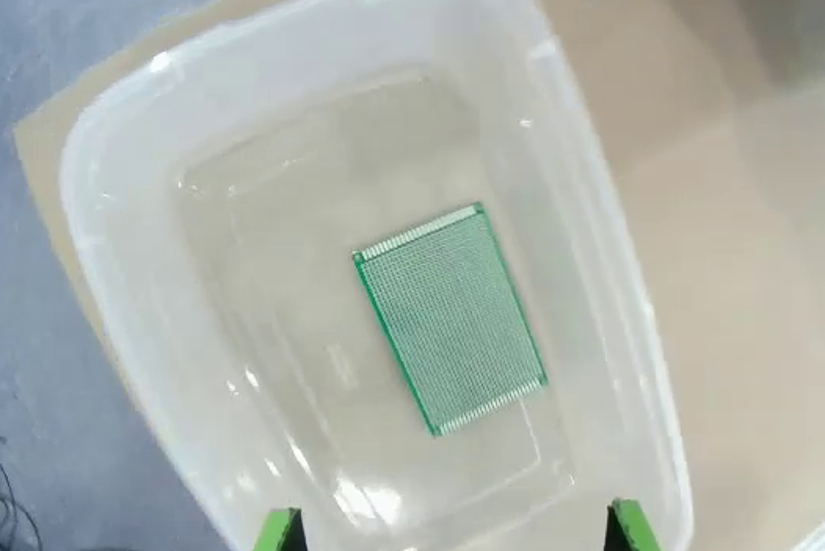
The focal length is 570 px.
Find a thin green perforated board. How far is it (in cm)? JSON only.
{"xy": [435, 280], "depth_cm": 32.1}
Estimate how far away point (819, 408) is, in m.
0.426
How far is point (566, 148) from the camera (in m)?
0.229
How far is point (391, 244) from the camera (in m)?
0.310
